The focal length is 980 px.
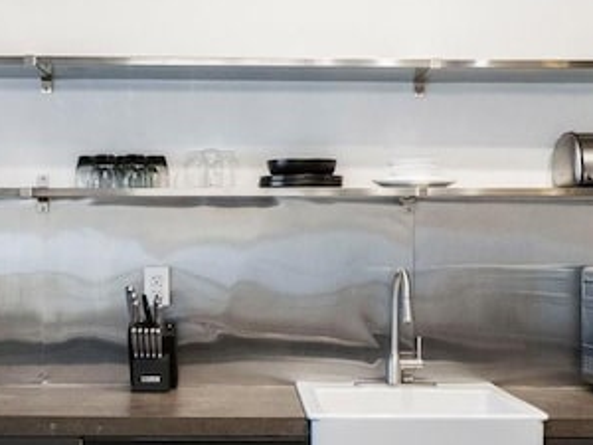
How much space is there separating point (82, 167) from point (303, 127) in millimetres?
788

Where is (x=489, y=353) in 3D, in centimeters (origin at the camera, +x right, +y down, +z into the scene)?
(68, 46, 346)

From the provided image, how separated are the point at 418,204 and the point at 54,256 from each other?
4.22ft

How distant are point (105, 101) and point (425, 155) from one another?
3.77 ft

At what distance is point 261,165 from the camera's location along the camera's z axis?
3.46 meters

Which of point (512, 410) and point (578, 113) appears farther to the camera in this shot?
point (578, 113)

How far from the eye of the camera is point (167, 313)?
3384 mm

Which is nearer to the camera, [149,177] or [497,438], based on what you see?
[497,438]

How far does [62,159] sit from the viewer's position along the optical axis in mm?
3423

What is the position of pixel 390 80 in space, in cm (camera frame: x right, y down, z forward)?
(33, -50, 349)

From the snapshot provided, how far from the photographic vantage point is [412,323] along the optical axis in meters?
3.43

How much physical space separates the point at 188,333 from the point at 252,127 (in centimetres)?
76

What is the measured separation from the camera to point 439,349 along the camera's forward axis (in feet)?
11.3

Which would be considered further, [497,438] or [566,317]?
[566,317]

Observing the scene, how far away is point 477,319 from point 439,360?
0.65 feet

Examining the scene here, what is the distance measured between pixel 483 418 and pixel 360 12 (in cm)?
155

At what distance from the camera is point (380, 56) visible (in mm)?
3502

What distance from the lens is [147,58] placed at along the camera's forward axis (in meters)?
3.13

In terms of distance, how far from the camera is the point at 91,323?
3377mm

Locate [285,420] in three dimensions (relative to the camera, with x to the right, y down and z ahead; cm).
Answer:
(-3, 55, 271)

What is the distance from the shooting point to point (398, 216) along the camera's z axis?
3457 mm
